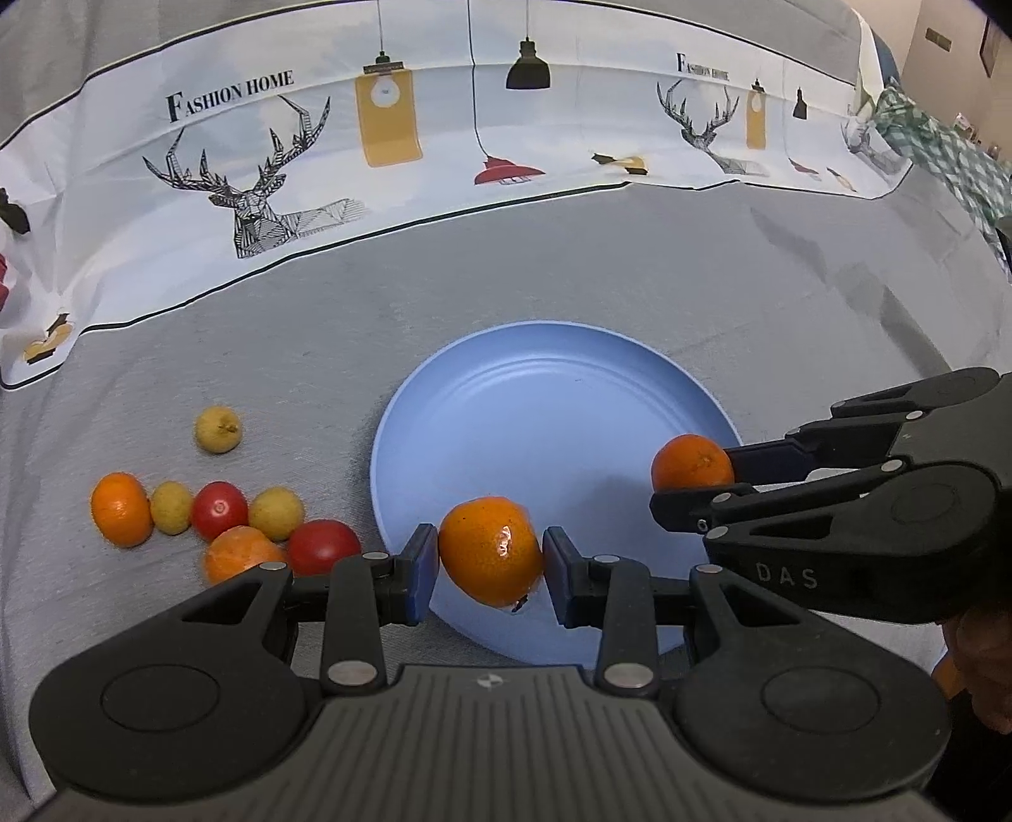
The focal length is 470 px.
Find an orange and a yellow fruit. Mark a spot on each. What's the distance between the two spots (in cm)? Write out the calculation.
Orange: pixel (490, 552), depth ≈ 14.4 cm
Yellow fruit: pixel (276, 512), depth ≈ 20.4 cm
Gap across the image ≈ 10.2 cm
Depth gap = 20.4 - 14.4 = 6.0 cm
Total distance = √(gap across the image² + depth gap²) = √(10.2² + 6.0²) = 11.8 cm
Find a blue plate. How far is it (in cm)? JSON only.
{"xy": [553, 418], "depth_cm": 26.7}
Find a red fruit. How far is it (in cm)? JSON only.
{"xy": [219, 503], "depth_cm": 19.5}
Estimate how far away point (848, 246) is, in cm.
47.6
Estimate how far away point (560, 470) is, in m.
0.251
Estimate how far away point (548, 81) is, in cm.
44.6
